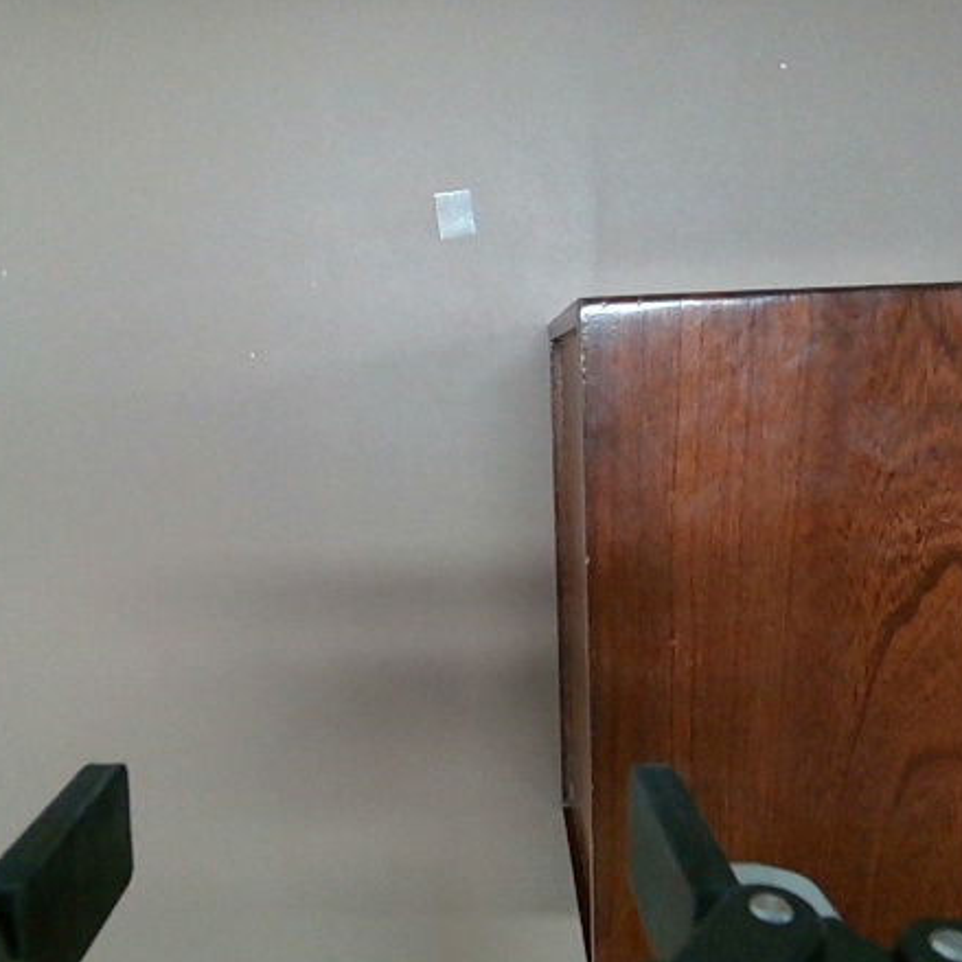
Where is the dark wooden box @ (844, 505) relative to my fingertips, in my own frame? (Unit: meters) right: 0.187 / up: 0.028 / forward: 0.203
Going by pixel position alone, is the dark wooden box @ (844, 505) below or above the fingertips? above
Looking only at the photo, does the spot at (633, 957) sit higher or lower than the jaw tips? lower
